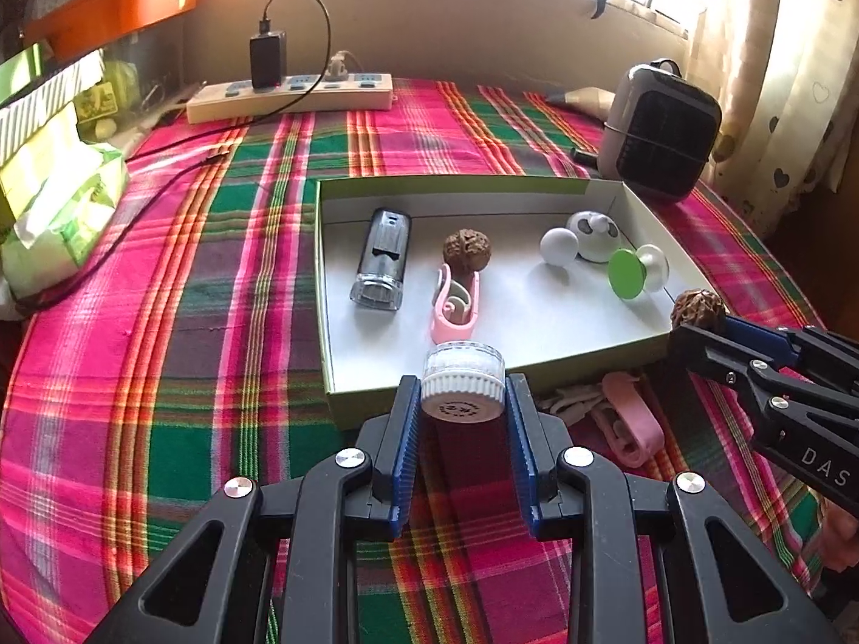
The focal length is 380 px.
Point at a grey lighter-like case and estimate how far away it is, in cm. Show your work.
Location: (381, 257)
Edges: (361, 256), (405, 263)
Span in the image = √((405 − 361)² + (263 − 256)²) = 45 px
Physical span ≈ 2.4 cm
Distance from the camera = focal length × physical span ÷ span in the image = 380 × 2.4 ÷ 45 = 20.3 cm
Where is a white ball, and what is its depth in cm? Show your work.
Location: (557, 245)
Edges: (555, 266), (562, 228)
Span in the image = √((562 − 555)² + (266 − 228)²) = 39 px
Physical span ≈ 2.5 cm
Distance from the camera = focal length × physical span ÷ span in the image = 380 × 2.5 ÷ 39 = 24.4 cm
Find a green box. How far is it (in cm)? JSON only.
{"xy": [333, 304], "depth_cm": 19.4}
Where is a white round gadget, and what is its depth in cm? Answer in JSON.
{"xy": [596, 232], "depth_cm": 25.3}
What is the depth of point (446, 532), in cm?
13.0
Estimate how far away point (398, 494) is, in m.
0.07
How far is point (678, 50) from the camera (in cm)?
54.0
